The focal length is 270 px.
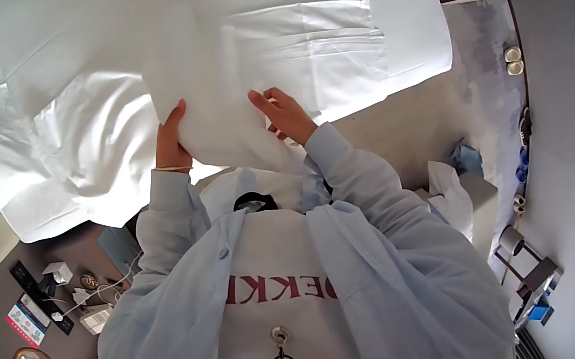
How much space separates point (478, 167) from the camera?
59.81 inches

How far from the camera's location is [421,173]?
1.505 metres

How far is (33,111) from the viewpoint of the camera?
550 mm

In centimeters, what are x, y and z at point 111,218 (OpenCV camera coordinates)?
(-56.0, 13.5, 74.3)

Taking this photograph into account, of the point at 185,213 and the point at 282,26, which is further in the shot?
the point at 282,26

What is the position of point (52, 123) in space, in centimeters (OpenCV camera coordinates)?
(-71.2, -16.8, 59.1)

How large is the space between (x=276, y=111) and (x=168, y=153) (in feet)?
0.575

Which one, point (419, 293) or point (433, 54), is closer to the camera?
point (419, 293)

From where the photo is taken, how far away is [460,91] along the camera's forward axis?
1417 mm

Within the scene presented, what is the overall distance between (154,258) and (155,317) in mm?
165

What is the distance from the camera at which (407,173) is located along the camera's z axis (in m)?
1.468

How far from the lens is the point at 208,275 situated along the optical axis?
239 mm

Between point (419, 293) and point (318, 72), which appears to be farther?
point (318, 72)

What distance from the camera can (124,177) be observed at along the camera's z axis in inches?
27.33

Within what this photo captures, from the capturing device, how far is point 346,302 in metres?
0.201

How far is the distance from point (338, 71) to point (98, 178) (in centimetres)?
77.7

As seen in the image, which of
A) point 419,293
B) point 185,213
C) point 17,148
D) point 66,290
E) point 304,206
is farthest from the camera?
point 66,290

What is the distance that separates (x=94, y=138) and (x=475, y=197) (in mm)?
1590

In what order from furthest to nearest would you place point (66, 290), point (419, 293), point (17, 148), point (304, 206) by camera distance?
point (66, 290)
point (17, 148)
point (304, 206)
point (419, 293)

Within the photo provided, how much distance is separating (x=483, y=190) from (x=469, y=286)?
1303mm

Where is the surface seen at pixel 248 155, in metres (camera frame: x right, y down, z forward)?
(-0.060, -0.038, 0.415)

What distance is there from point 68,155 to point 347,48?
90.1 cm

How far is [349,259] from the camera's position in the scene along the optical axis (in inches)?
9.02
